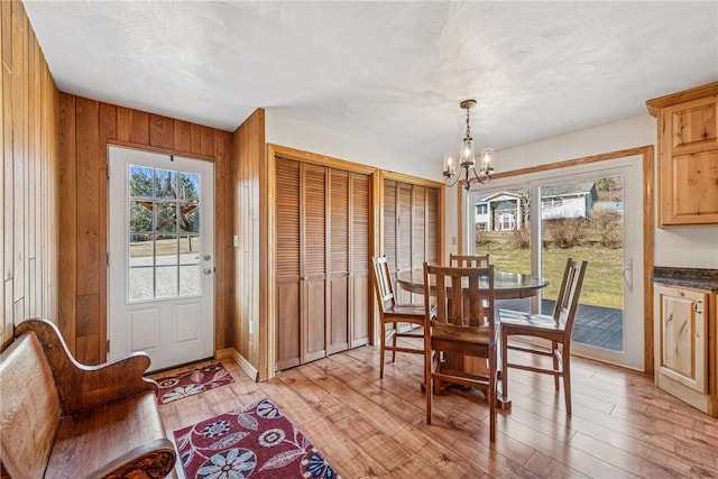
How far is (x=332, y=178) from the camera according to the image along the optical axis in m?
3.12

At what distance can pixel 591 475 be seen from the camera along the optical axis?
151 cm

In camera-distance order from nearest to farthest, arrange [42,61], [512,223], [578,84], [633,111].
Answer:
[42,61] → [578,84] → [633,111] → [512,223]

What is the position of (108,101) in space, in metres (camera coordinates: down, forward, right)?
(-1.12, 2.41, -2.04)

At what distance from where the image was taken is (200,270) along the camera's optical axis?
2.91 m

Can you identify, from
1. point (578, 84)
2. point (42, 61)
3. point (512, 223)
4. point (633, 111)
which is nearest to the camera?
point (42, 61)

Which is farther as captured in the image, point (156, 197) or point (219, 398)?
point (156, 197)

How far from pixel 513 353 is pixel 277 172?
3.01 m

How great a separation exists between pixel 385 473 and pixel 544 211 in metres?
3.13

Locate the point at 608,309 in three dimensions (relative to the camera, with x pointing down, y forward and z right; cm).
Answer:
(70, 297, 251)

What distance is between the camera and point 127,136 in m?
2.52

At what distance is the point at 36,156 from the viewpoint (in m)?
1.66

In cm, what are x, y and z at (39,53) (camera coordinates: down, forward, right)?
(-108, 171, -185)

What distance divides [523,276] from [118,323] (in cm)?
354

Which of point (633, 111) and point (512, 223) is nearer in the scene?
point (633, 111)

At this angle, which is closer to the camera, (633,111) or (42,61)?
(42,61)

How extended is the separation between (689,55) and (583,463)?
250 cm

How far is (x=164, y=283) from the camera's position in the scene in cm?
273

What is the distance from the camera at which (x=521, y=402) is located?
2.19 meters

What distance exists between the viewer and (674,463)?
158 cm

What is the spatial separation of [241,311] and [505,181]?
11.1 feet

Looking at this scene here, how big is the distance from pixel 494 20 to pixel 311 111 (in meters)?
1.57

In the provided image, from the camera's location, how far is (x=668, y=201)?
240 cm
